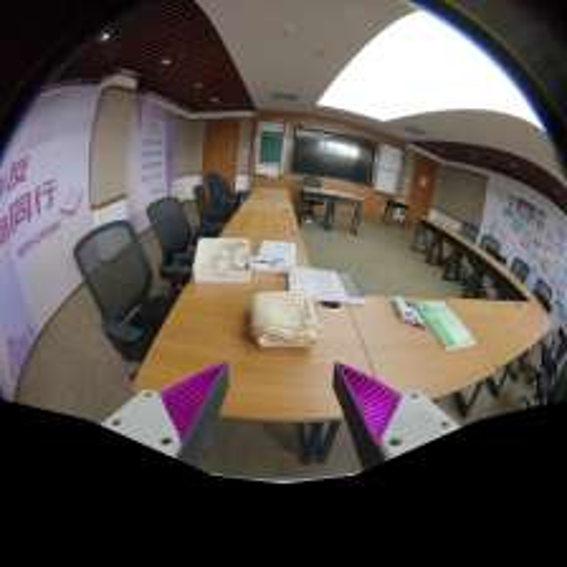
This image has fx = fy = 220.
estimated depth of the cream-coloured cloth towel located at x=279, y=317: 60.0 cm
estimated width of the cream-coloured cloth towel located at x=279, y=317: 17.3 cm
